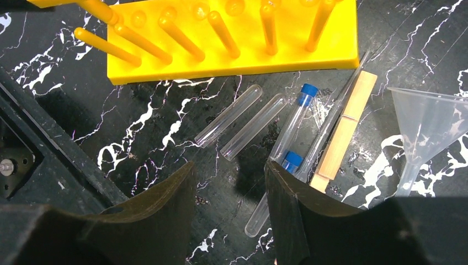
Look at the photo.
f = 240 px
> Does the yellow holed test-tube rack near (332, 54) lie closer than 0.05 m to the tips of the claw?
no
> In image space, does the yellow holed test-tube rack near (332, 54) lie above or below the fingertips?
above
